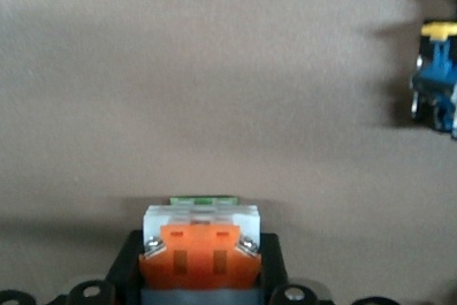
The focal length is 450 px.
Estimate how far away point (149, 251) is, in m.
0.137
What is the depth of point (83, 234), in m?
0.158
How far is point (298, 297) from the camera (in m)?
0.116
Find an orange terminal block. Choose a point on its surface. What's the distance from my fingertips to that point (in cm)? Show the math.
Where the fingertips would meet: pixel (203, 276), depth ≈ 16.4 cm
Orange terminal block: pixel (198, 257), depth ≈ 13.5 cm
Forward = object depth - fingertip depth = 13.5 - 16.4 = -2.9 cm
Right of the fingertips ≈ 0.0 cm
Down from the fingertips ≈ -1.7 cm
Distance = √(forward² + right² + down²) = √((-2.9)² + 0.0² + (-1.7)²) = 3.4 cm
